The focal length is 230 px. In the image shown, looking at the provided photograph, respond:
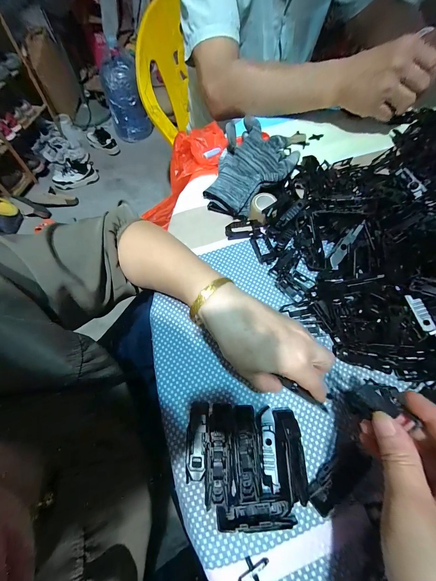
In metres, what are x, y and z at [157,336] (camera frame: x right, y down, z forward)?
(-0.073, 0.057, 0.267)

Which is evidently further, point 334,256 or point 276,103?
point 276,103

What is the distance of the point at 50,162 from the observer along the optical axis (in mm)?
1705

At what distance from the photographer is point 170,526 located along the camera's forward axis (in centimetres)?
32.5

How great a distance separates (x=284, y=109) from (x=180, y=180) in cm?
25.2

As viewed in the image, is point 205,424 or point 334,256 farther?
point 334,256

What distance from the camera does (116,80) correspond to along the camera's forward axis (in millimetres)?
1587

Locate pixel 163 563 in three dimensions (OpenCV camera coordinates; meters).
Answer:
(-0.075, 0.378, 0.285)

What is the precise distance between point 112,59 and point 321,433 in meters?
2.215

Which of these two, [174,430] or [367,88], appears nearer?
[174,430]

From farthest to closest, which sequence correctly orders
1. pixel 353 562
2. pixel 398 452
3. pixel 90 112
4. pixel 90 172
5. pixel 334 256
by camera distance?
pixel 90 112
pixel 90 172
pixel 334 256
pixel 353 562
pixel 398 452

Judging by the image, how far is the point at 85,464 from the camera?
0.677 feet

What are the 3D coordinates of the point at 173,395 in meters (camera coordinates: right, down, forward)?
(-0.049, 0.114, 0.236)

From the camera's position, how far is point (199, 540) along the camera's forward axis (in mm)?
183

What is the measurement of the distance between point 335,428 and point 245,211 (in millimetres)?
283

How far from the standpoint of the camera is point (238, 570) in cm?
17.3

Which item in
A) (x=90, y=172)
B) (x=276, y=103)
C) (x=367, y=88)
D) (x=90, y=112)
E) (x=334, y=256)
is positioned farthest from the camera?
(x=90, y=112)

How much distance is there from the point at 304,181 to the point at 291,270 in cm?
16.5

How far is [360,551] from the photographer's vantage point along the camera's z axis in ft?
0.582

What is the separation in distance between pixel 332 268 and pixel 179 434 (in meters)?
0.261

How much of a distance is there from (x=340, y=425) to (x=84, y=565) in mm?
253

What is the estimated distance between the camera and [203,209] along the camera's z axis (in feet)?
1.178

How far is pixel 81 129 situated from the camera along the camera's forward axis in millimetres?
2099
